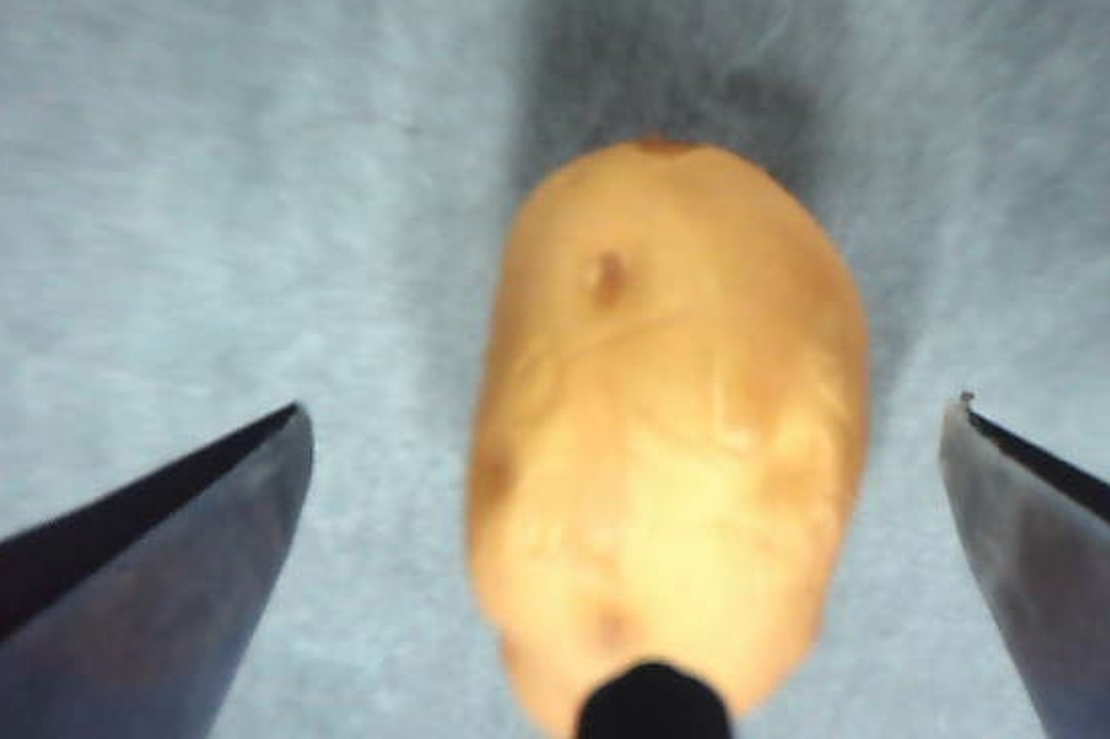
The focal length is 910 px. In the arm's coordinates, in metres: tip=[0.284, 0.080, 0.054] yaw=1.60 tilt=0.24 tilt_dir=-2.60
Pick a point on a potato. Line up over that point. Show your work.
Potato: at (673, 426)
Where the gripper would land: (641, 426)
Gap right in the picture ≈ 0.006 m
Gap up in the picture ≈ 0.009 m
Picture right, in the arm's axes = (cos(yaw), sin(yaw)) = (cos(1.60), sin(1.60)) = (-0.029, 1.000)
Picture up, in the arm's axes = (-sin(yaw), cos(yaw)) = (-1.000, -0.029)
Move = gap right × picture right + gap up × picture up = 0.006 × (-0.029, 1.000) + 0.009 × (-1.000, -0.029) = (-0.009, 0.006) m
New position = tip + move = (0.284, 0.080) + (-0.009, 0.006) = (0.275, 0.086) m
Distance to move = √((-0.009)² + 0.006²) = 0.011 m
Lined up before moving (within 0.02 m)? 0.011 < 0.02, so yes
